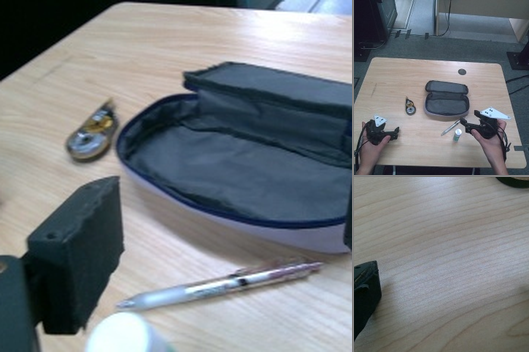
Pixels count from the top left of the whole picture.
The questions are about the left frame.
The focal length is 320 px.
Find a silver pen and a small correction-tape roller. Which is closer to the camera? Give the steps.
Silver pen: at (220, 285), depth ≈ 22.6 cm
Small correction-tape roller: at (92, 134), depth ≈ 36.2 cm
Depths: 22.6 < 36.2
Closer: silver pen
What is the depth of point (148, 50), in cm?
50.5
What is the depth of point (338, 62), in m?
0.386
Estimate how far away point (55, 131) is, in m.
0.407
